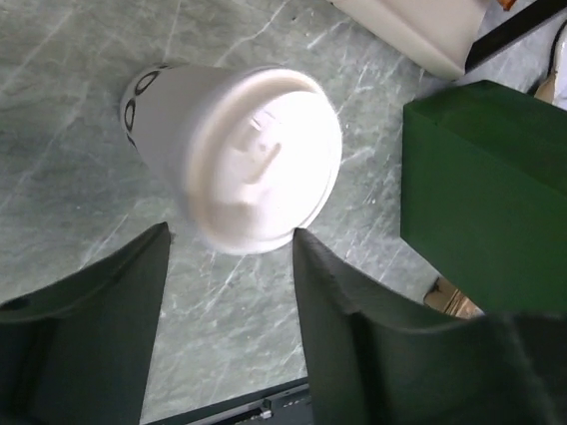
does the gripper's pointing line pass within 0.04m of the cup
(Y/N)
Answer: Y.
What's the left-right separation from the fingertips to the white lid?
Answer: 0.017m to the right.
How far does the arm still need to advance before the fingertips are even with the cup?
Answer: Roughly 0.029m.
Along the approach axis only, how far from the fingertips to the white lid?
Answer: Roughly 0.029m.
